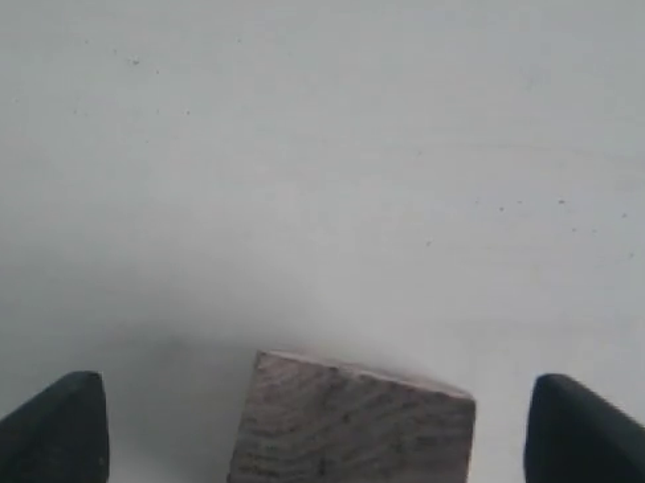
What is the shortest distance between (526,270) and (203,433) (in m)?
0.104

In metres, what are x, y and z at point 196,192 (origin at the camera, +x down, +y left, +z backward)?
(-0.015, 0.040, -0.205)

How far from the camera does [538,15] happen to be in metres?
0.197

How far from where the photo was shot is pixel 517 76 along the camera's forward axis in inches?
7.64

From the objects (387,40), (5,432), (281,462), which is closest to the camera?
(5,432)

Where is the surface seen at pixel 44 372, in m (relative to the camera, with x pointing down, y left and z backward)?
(0.041, 0.086, -0.203)

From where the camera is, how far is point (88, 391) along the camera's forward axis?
0.356ft

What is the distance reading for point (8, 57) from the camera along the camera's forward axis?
22.6cm

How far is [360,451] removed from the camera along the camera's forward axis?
13.3 centimetres

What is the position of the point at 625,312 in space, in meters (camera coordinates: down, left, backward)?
(0.019, -0.081, -0.177)

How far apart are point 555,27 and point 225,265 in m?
0.121

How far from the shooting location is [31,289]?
209 millimetres

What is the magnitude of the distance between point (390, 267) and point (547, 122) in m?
0.062

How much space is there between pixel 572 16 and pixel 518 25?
0.051ft

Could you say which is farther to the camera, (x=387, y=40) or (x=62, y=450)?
(x=387, y=40)

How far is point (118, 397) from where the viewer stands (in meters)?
0.197

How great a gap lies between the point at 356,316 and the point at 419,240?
29mm

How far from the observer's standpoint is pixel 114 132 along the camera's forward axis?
0.702ft

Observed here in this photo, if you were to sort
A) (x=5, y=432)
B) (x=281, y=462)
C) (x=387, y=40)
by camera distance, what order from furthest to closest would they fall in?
(x=387, y=40), (x=281, y=462), (x=5, y=432)

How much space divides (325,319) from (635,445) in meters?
0.108

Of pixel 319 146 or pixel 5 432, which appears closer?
pixel 5 432

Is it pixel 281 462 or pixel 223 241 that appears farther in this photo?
pixel 223 241

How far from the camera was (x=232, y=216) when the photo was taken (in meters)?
0.201
